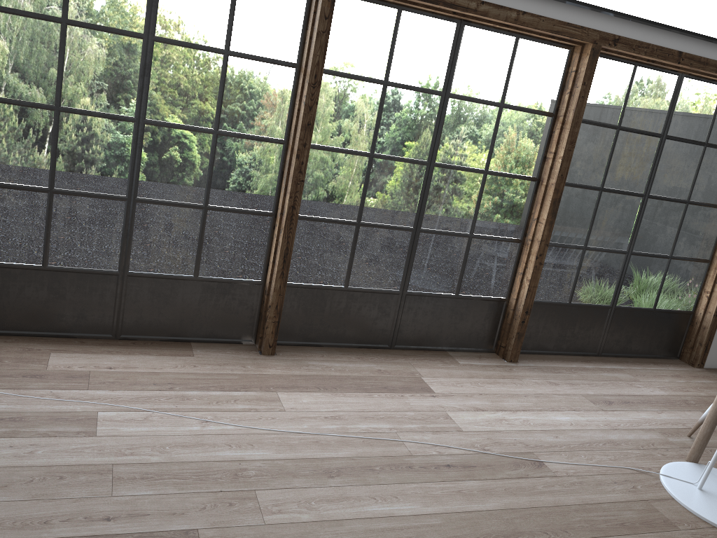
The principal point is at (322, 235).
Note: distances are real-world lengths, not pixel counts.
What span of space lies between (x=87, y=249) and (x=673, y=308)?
14.3 ft

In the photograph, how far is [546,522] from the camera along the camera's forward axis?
2.62 m

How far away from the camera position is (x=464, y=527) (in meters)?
2.49

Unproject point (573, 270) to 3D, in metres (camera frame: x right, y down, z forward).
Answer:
(1.81, 0.25, 4.47)

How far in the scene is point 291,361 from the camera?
373cm

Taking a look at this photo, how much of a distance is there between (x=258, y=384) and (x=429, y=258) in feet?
4.71

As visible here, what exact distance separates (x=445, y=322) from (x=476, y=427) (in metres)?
1.03

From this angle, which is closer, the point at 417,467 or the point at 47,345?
the point at 417,467

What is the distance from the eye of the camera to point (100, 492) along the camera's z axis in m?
2.32

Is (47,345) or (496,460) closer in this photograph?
(496,460)

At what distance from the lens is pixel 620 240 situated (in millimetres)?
4529

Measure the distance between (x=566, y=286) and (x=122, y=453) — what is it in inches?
129

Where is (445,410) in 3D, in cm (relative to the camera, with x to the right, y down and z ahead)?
(69, 97, 346)

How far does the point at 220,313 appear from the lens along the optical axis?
3.75 meters

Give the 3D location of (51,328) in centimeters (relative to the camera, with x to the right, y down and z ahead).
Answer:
(-152, 52, 347)

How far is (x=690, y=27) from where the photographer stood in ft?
13.8

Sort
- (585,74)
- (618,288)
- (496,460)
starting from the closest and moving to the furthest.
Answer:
(496,460) < (585,74) < (618,288)

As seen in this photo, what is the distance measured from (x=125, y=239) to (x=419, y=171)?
1811 mm

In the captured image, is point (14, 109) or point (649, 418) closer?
point (14, 109)

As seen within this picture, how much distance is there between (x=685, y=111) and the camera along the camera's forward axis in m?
4.39

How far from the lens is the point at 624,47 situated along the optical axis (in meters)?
3.92

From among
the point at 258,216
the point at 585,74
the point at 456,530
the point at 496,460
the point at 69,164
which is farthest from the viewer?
the point at 585,74

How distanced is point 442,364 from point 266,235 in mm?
1464
